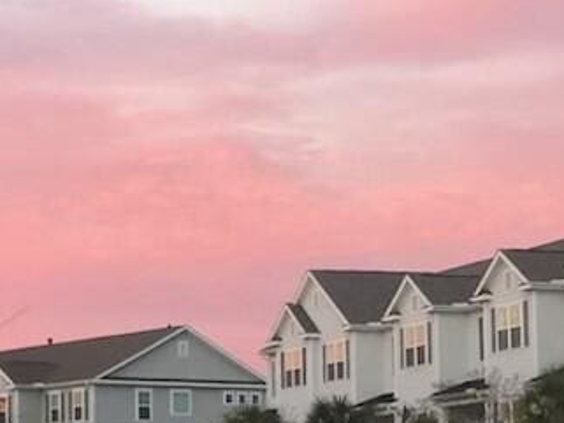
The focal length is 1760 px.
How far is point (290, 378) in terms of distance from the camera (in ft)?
225

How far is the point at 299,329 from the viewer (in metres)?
67.4

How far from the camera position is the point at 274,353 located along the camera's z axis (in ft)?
230

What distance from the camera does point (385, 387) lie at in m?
63.7

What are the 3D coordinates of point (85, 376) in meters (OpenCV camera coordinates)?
(-8.83, 7.42, 79.52)

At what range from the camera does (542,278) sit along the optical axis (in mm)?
54303

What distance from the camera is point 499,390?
52.6 metres

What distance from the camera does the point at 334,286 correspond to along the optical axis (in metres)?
66.7

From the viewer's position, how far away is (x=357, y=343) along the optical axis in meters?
64.0

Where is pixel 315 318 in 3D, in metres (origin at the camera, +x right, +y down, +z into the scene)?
(1.27, 4.08, 67.10)

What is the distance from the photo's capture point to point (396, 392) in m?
61.9

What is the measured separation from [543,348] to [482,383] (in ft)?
8.37

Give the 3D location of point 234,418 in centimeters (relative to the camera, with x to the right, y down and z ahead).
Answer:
(-160, 698, 5939)
